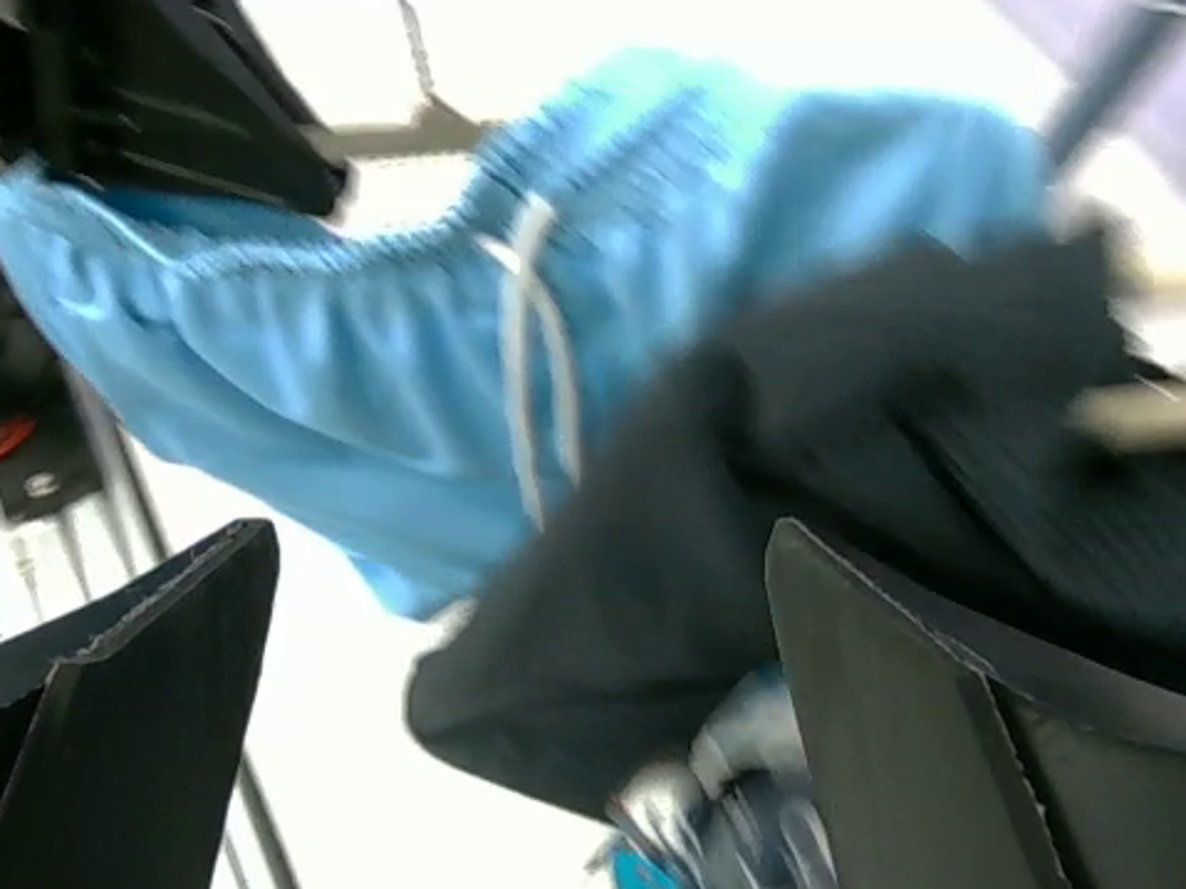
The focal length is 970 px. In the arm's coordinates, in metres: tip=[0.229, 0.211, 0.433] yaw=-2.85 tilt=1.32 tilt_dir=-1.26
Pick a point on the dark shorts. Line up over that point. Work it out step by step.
Dark shorts: at (818, 476)
Where the gripper would land: (582, 787)
Gap right in the image ≈ 0.062 m
Gap up in the image ≈ 0.033 m
Image right, in the arm's axes = (cos(yaw), sin(yaw)) = (cos(-2.85), sin(-2.85)) = (-0.958, -0.287)
Image up, in the arm's axes = (-sin(yaw), cos(yaw)) = (0.287, -0.958)
Move = gap right · image right + gap up · image up = 0.062 · (-0.958, -0.287) + 0.033 · (0.287, -0.958) = (-0.050, -0.049) m
Goal = tip + move = (0.229, 0.211) + (-0.050, -0.049) = (0.179, 0.162) m
Distance to move = √((-0.050)² + (-0.049)²) = 0.070 m
Lined up before the move (within 0.02 m)? 0.070 ≥ 0.02, so no
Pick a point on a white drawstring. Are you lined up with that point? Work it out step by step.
White drawstring: at (516, 347)
Where the gripper would land: (582, 787)
Gap right in the image ≈ -0.010 m
Gap up in the image ≈ 0.104 m
Image right, in the arm's axes = (cos(yaw), sin(yaw)) = (cos(-2.85), sin(-2.85)) = (-0.958, -0.287)
Image up, in the arm's axes = (-sin(yaw), cos(yaw)) = (0.287, -0.958)
Move = gap right · image right + gap up · image up = -0.010 · (-0.958, -0.287) + 0.104 · (0.287, -0.958) = (0.039, -0.097) m
Goal = tip + move = (0.229, 0.211) + (0.039, -0.097) = (0.268, 0.114) m
Distance to move = √(0.039² + (-0.097)²) = 0.105 m
Lined up (within 0.02 m)? 0.105 ≥ 0.02, so no
